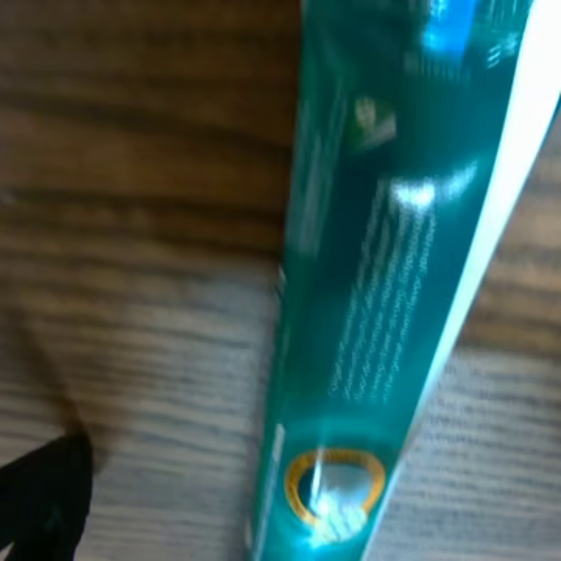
Input: Is the teal toothpaste tube located at the right of the gripper, in this picture? Return a boolean.
Output: true
Input: wrist camera: gripper needs up or down to point at the teal toothpaste tube? Answer in a sentence.
Output: For the fingers to point right at the teal toothpaste tube, the wrist-cam view says move up.
